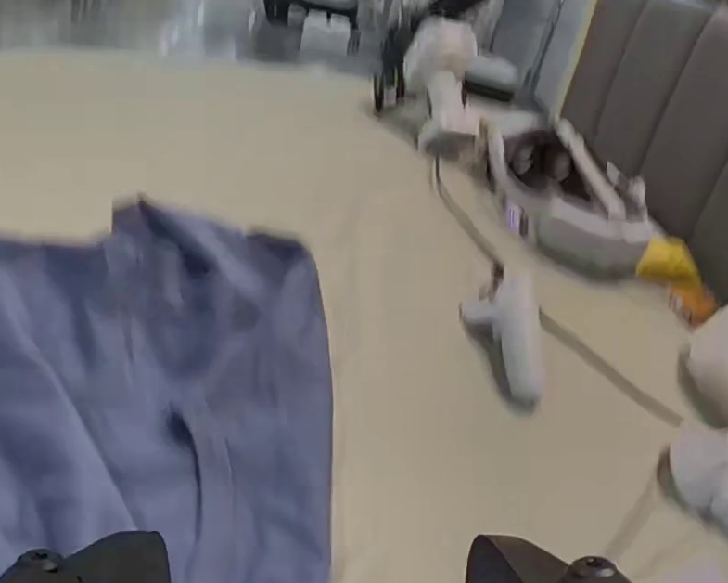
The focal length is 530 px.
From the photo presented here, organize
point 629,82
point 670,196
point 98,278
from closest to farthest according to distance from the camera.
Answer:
point 98,278, point 670,196, point 629,82

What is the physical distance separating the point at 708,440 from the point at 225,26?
3747 millimetres

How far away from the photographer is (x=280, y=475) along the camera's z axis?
0.280 m

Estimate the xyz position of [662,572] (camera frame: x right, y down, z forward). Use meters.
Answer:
(0.209, 0.188, 0.291)

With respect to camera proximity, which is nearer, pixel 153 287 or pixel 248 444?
pixel 248 444

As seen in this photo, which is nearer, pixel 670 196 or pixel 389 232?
pixel 389 232

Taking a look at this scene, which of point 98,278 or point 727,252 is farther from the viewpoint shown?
point 727,252

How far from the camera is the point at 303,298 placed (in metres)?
0.385

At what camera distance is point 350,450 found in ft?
1.056

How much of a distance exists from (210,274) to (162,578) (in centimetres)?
28.9

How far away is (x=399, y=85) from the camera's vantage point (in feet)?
2.753

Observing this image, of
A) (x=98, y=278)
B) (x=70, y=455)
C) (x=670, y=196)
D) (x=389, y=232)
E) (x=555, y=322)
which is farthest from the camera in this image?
(x=670, y=196)

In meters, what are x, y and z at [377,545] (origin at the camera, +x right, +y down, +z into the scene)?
(0.009, 0.142, 0.274)

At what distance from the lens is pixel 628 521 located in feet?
1.056

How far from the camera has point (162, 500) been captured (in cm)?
26.1

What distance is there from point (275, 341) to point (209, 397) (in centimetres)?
5.7

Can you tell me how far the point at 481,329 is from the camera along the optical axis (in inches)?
17.73

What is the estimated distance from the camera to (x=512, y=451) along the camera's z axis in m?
0.352

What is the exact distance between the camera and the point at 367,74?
113.15 inches

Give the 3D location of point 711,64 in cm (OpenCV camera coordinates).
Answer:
(51.1, -33.1, 61.9)

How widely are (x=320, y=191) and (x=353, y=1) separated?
355.2 cm

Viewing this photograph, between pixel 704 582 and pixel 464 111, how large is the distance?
65.7 centimetres

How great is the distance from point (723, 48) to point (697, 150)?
15.8 centimetres
